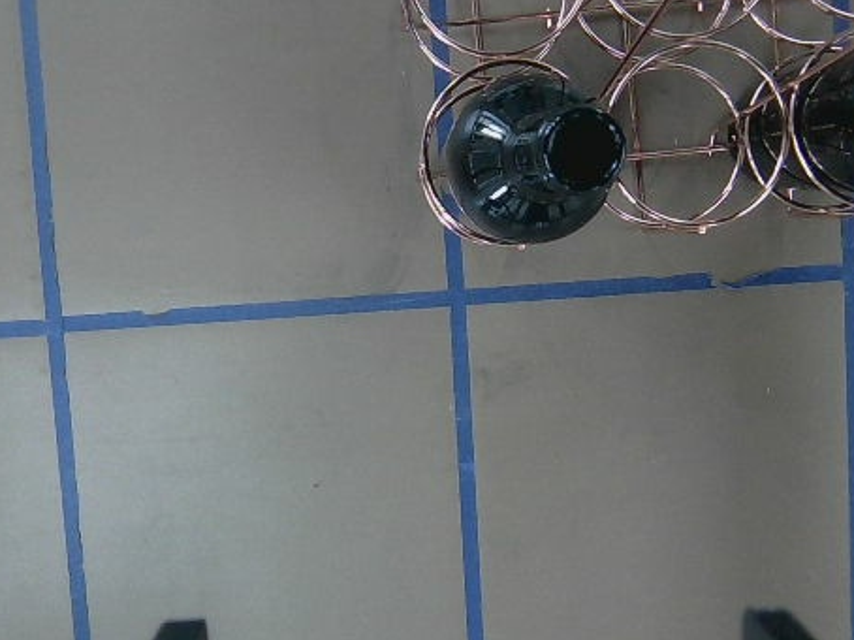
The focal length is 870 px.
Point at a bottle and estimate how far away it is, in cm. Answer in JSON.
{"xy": [533, 157], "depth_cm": 28.0}
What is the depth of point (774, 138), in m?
0.448
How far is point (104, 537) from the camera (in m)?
0.533
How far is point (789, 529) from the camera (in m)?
0.529
